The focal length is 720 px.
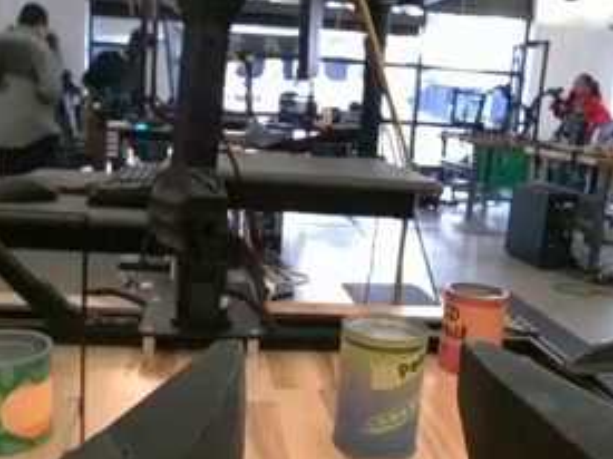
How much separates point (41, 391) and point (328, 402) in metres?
0.284

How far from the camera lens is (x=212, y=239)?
2.458 feet

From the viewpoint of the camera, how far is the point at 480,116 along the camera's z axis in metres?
5.491

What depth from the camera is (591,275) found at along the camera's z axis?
4.819 metres

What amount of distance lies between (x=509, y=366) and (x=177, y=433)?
46 millimetres

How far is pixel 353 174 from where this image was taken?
122.9cm

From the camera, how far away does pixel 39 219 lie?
1.109 meters

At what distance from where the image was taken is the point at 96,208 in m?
1.191

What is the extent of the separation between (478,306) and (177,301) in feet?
1.026

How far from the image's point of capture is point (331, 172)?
120.8 centimetres

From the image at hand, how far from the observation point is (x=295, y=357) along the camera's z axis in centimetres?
75.0

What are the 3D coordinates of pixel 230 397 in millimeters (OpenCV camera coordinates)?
(-9, 20, 87)

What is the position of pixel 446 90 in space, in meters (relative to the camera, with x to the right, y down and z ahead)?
(1.063, -1.056, 5.558)

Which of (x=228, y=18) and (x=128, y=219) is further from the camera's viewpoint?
(x=128, y=219)

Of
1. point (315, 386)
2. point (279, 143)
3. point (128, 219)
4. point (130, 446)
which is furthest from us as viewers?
point (279, 143)

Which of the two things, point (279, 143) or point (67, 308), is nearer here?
point (67, 308)

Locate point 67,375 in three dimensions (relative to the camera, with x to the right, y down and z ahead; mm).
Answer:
(-220, 135, 661)

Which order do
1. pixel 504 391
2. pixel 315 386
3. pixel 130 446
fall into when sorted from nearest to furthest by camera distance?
pixel 130 446, pixel 504 391, pixel 315 386

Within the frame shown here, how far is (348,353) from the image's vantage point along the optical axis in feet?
1.821

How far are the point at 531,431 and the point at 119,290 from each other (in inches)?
33.54

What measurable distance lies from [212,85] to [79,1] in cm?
488.4

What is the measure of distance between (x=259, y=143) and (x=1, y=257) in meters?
0.927

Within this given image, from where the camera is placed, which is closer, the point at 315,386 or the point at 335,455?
the point at 335,455
